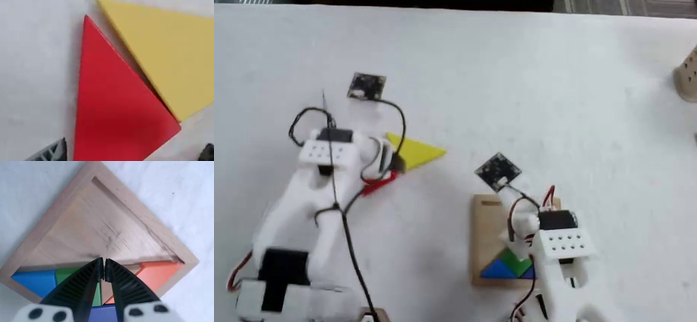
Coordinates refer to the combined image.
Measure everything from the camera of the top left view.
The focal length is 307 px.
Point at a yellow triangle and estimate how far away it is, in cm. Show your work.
Position in the image: (193, 51)
Edges: (181, 121), (201, 16)
Size in pixels = √((201 - 181)² + (121 - 16)²) = 107 px
Physical size ≈ 4.5 cm
Depth = focal length · physical size / size in pixels = 307 · 4.5 / 107 = 12.9 cm
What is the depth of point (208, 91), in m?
0.133
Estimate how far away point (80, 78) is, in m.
0.137
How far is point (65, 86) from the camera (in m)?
0.146
